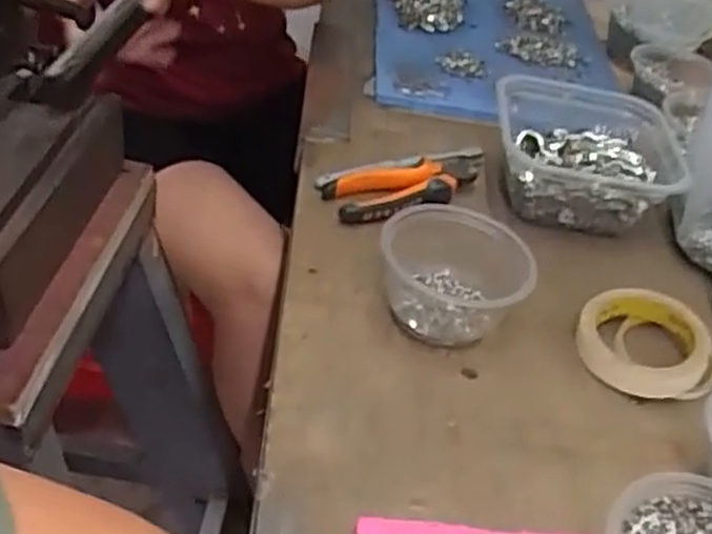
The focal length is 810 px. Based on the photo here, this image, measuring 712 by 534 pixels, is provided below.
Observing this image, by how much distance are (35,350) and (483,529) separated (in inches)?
13.21

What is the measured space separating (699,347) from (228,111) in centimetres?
67.0

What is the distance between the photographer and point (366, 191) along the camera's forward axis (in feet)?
2.38

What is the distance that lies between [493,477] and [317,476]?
111mm

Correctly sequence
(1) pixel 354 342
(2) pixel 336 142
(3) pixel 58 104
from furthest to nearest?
(2) pixel 336 142, (3) pixel 58 104, (1) pixel 354 342

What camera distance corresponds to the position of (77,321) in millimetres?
646

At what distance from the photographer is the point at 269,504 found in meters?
0.49

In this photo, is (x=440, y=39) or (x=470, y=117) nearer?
(x=470, y=117)

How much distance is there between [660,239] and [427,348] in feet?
0.95

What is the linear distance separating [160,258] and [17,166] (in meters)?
0.23

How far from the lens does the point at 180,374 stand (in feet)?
3.02

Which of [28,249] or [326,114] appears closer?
[28,249]

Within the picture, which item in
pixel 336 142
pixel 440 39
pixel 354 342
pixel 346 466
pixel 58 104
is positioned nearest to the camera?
pixel 346 466

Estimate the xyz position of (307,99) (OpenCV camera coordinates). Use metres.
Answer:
(-0.049, -0.174, 0.847)

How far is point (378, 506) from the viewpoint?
0.49 meters

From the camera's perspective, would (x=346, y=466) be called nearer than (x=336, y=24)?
Yes

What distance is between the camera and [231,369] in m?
0.91

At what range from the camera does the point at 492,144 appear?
2.668 feet

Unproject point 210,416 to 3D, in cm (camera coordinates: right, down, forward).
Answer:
(-16.1, 16.8, 93.8)

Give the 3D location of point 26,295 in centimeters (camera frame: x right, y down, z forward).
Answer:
(-23.1, 2.0, 59.8)

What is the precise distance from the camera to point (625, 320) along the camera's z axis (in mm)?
642

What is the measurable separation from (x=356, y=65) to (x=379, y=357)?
45.9 cm

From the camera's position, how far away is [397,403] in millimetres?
557
